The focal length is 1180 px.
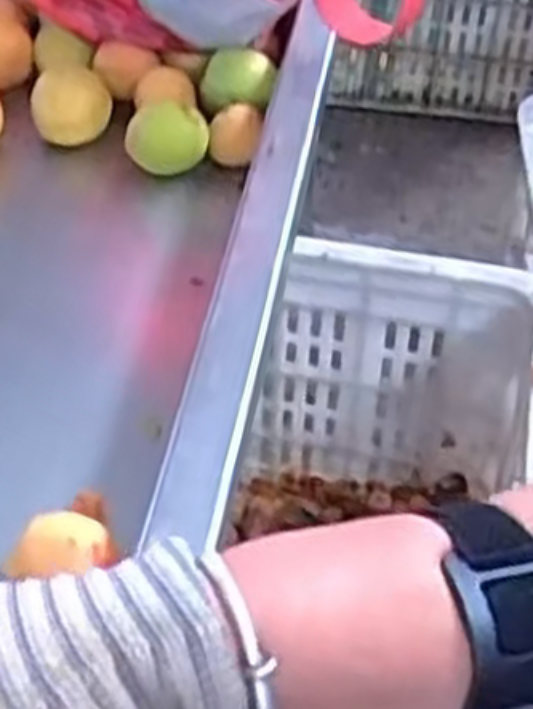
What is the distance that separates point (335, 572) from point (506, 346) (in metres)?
0.529

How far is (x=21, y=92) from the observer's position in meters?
0.697

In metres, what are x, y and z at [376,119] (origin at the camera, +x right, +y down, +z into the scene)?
(0.124, -0.265, 1.308)

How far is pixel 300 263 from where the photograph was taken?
31.68 inches

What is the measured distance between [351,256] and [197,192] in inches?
7.03

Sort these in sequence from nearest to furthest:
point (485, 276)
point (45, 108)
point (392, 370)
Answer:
1. point (45, 108)
2. point (485, 276)
3. point (392, 370)

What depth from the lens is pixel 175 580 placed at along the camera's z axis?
0.923ft

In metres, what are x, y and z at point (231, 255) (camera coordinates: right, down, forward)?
(-0.016, -0.046, 0.543)

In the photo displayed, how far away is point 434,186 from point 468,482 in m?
0.413

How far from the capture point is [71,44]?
0.687m

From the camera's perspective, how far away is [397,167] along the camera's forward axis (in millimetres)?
1259

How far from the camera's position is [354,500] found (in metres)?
0.928

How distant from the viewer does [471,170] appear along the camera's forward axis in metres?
1.221

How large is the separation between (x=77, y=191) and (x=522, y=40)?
74.2cm

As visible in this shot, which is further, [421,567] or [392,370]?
[392,370]

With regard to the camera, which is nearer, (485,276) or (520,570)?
(520,570)

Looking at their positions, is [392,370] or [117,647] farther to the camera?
[392,370]

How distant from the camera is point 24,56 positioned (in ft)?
2.264

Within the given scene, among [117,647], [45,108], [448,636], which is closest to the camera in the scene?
[117,647]

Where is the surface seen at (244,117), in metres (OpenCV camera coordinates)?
(-0.012, -0.130, 0.636)

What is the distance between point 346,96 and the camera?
130.2 centimetres

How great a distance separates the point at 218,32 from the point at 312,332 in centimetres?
26.8

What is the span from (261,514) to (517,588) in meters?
0.621
